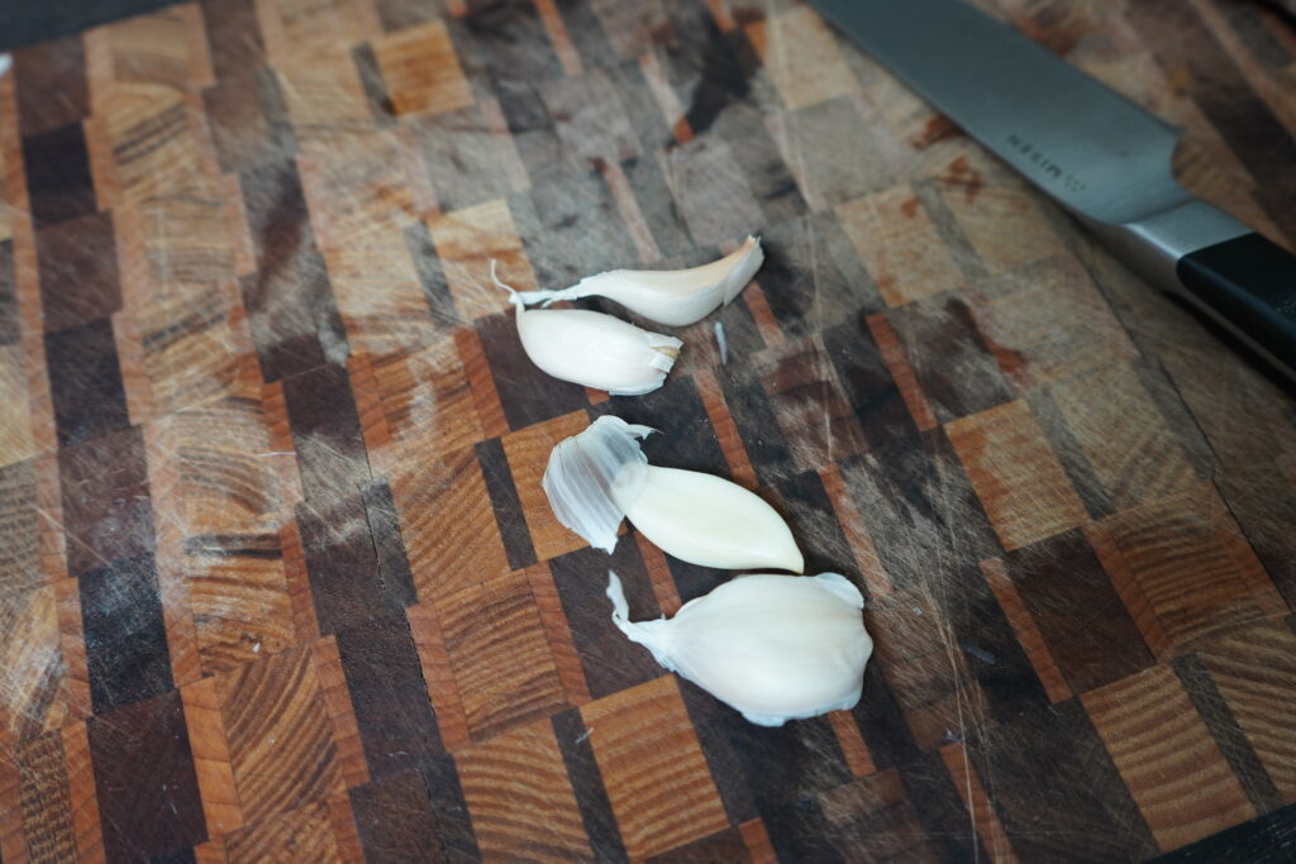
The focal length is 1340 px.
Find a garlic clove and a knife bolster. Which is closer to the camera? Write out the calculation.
Garlic clove: at (763, 643), depth ≈ 23.3 cm
Knife bolster: at (1170, 238), depth ≈ 26.1 cm
Comparison: 23.3 < 26.1
Closer to the camera: garlic clove
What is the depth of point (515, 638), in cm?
24.7
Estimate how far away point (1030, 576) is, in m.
0.248
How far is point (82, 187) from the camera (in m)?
0.292
